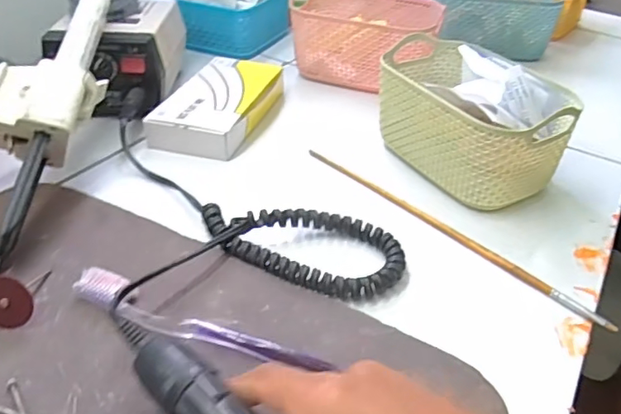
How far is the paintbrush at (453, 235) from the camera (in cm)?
41.9
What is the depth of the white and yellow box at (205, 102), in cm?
53.3
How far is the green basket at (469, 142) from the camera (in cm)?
48.4
